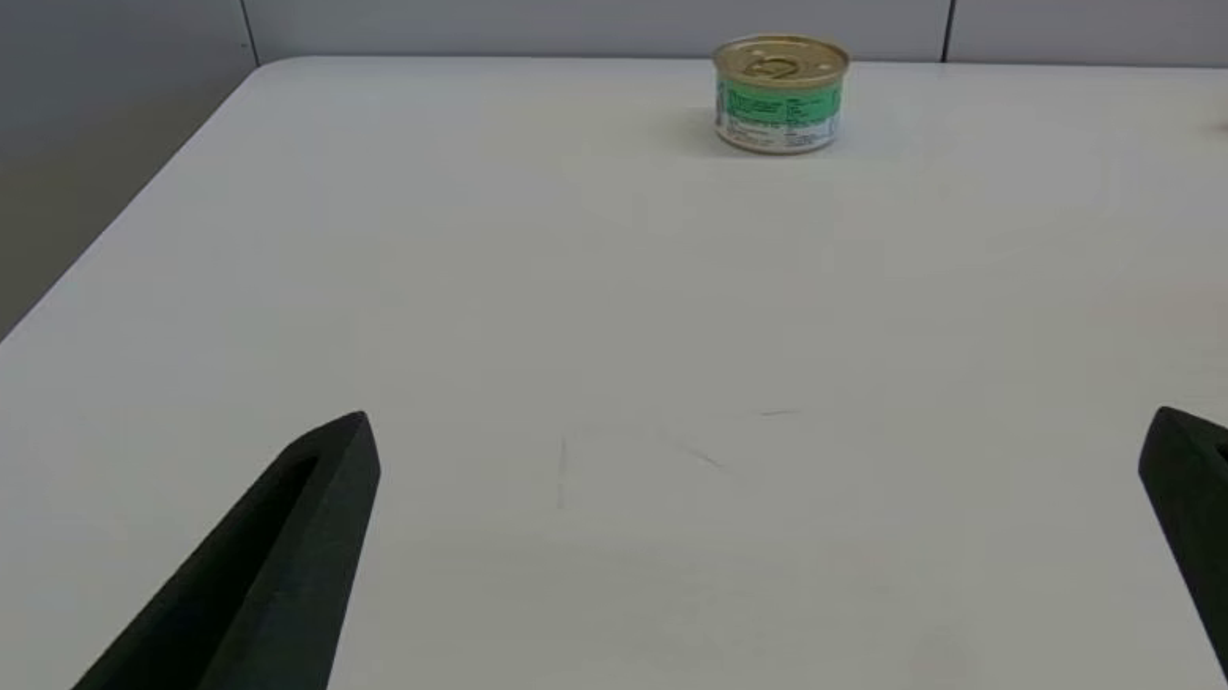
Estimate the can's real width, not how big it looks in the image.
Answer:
5.9 centimeters
